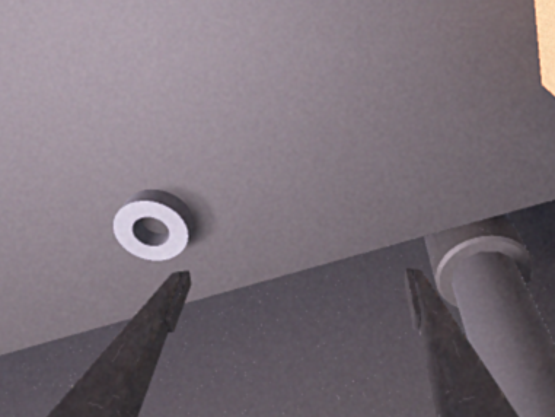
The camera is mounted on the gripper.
the roll of tape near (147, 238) L/R of the fingertips: left
forward gap from the gripper tips along the gripper's axis to the roll of tape (cm): 24.0
